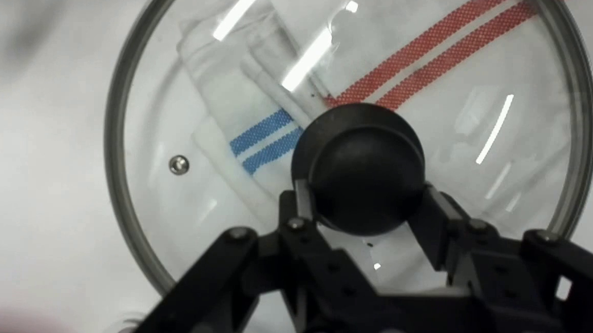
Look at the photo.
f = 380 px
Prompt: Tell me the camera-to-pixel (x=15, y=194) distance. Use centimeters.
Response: 24.9 centimeters or so.

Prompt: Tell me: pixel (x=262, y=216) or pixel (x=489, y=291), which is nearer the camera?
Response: The nearer one is pixel (x=489, y=291).

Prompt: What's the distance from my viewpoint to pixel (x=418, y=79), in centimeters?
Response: Somewhere near 21.1 centimeters.

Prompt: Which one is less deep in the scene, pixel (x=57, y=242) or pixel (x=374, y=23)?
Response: Pixel (x=374, y=23) is nearer the lens.

